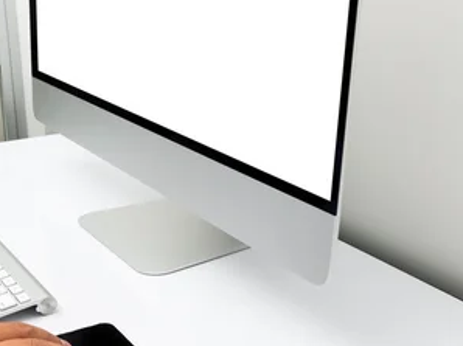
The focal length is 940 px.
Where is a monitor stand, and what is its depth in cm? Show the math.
Pixel: (159, 238)
Endpoints: (81, 225), (244, 249)
Span in the image = √((244 − 81)² + (249 − 225)²) = 165 px
Real span ≈ 19.7 cm
Depth = focal length × real span ÷ span in the image = 940 × 19.7 ÷ 165 = 112.2 cm
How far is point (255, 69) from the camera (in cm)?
86.9
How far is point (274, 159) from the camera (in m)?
0.868
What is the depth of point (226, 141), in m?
0.924
